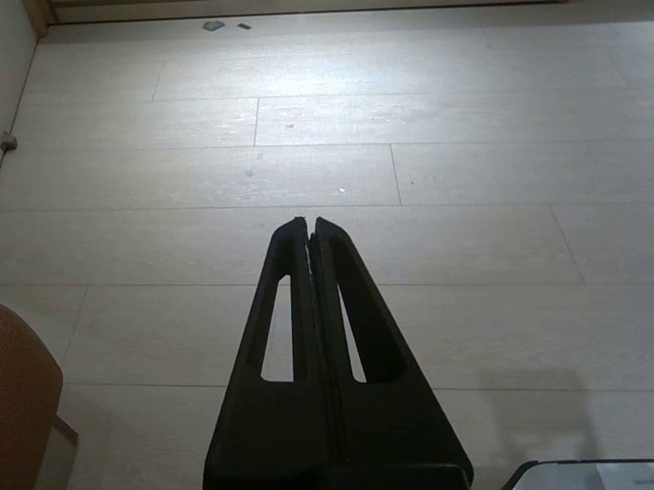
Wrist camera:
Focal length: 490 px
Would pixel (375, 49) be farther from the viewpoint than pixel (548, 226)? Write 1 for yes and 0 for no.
1
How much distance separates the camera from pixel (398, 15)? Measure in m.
1.5 meters
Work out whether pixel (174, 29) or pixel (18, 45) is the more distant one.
pixel (174, 29)
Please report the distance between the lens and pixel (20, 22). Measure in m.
1.3 meters
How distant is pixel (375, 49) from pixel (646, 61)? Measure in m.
0.7 meters
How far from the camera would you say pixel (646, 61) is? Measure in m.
1.4 meters
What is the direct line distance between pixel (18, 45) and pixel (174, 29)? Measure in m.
0.5 meters
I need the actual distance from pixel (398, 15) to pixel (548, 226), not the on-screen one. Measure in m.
0.9 meters
